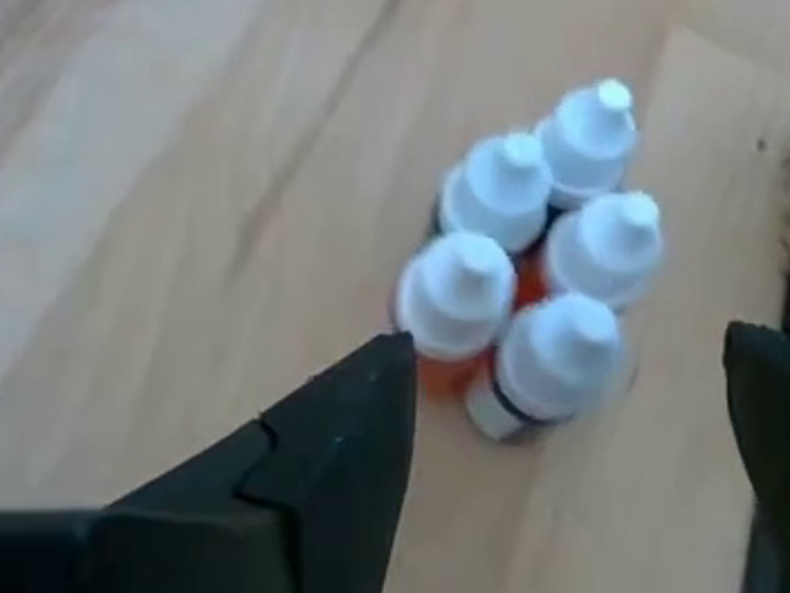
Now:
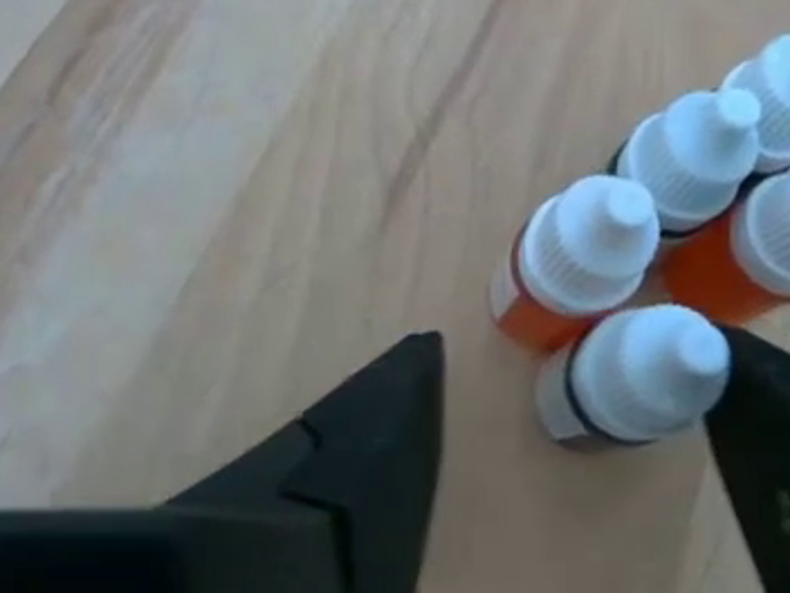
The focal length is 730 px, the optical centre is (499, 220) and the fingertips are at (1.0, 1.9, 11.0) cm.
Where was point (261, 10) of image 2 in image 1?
[131, 68]
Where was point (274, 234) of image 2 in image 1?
[132, 272]
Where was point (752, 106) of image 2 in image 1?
[535, 148]
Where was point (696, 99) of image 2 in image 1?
[492, 144]
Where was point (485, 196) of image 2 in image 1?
[336, 234]
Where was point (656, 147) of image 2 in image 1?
[463, 185]
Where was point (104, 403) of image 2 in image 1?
out of view
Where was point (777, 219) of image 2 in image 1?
[570, 246]
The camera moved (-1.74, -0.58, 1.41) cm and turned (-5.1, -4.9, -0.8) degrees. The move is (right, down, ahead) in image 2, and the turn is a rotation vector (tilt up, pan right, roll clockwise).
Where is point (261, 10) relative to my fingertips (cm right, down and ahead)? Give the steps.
In image 1: (131, 68)
Lens distortion: small
With the camera's turn undone = (131, 68) rotated by (5.1, 4.9, 0.8) degrees = (202, 1)
Shift in x = 202 − 261 = -59 px
Pixels from centre = 202 − 499 = -297 px
Depth = (focal length × move right − pixels from centre × move ahead) ÷ shift = (730 × (-1.74) − (-297) × 1.41) ÷ (-59) = (-1270.2 − (-418.77)) ÷ (-59) = -851.43 ÷ (-59) = 14.4 cm
Right of the camera = (x − centre x) × depth ÷ focal length = (261 − 499) × 14.4 ÷ 730 = -4.7 cm
Down from the camera = (y − centre y) × depth ÷ focal length = (10 − 220) × 14.4 ÷ 730 = -4.1 cm
Offset = (right, down, depth) − fingertips = (-4.7, -4.1, 14.4) − (1.0, 1.9, 11.0) = (-5.7, -6.0, 3.4) cm
Would closing now pinch that exact spot? no
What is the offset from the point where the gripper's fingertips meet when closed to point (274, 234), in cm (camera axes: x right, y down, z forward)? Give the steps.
In image 1: (132, 272)
Lens distortion: small
With the camera's turn undone = (132, 272) rotated by (5.1, 4.9, 0.8) degrees = (208, 202)
Shift in x = 208 − 274 = -66 px
Pixels from centre = 208 − 499 = -291 px
Depth = (focal length × move right − pixels from centre × move ahead) ÷ shift = (730 × (-1.74) − (-291) × 1.41) ÷ (-66) = (-1270.2 − (-410.31)) ÷ (-66) = -859.89 ÷ (-66) = 13.0 cm
Right of the camera = (x − centre x) × depth ÷ focal length = (274 − 499) × 13.0 ÷ 730 = -4.0 cm
Down from the camera = (y − centre y) × depth ÷ focal length = (234 − 220) × 13.0 ÷ 730 = 0.2 cm
Offset = (right, down, depth) − fingertips = (-4.0, 0.2, 13.0) − (1.0, 1.9, 11.0) = (-5.0, -1.7, 2.0) cm
Would closing now pinch that exact spot? no
